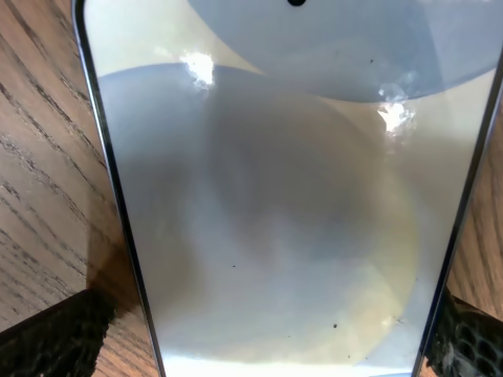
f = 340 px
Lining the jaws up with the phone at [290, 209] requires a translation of 1 cm to the right and 3 cm up.
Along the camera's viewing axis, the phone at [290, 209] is 8 cm out.
